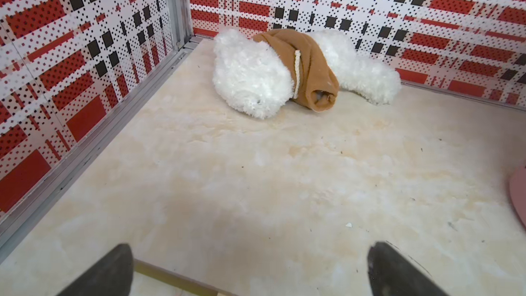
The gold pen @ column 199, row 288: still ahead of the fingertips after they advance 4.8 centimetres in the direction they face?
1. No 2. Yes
2
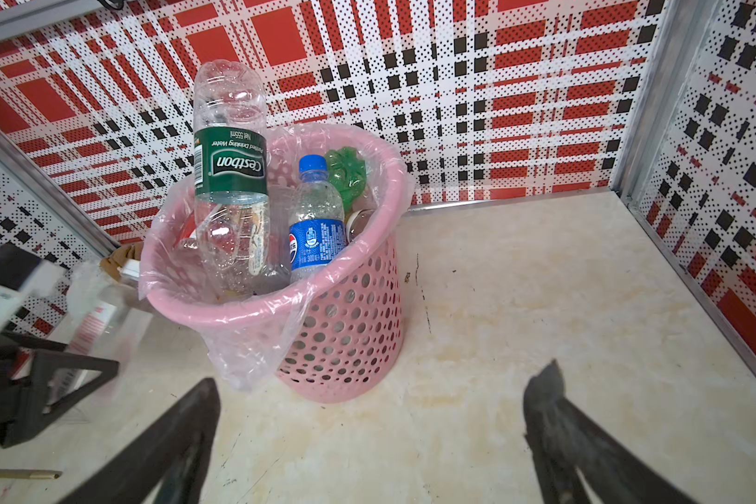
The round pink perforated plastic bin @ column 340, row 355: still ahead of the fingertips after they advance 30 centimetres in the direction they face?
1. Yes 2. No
2
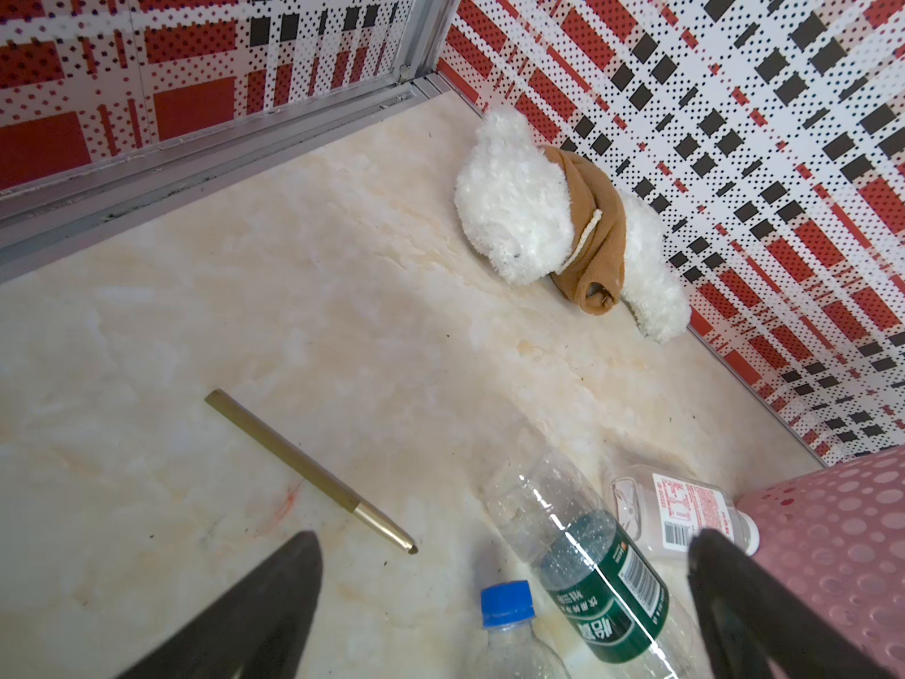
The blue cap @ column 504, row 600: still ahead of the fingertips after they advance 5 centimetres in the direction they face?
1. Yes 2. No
1
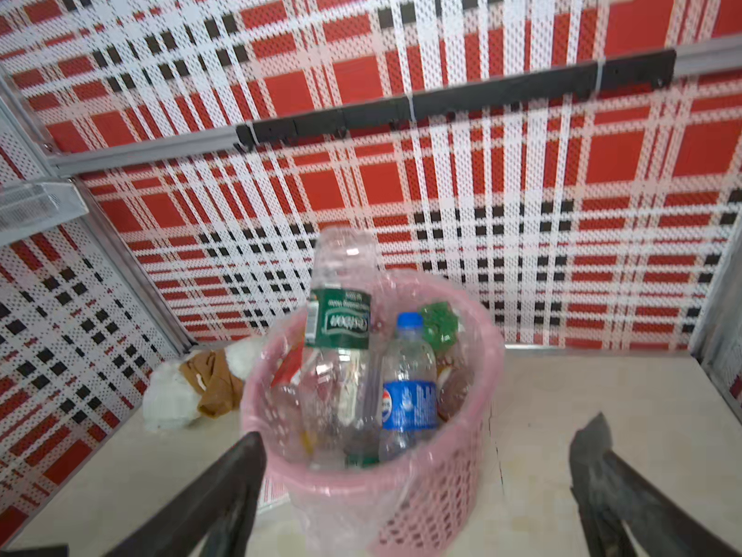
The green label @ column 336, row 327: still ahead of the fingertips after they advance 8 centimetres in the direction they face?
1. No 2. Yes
2
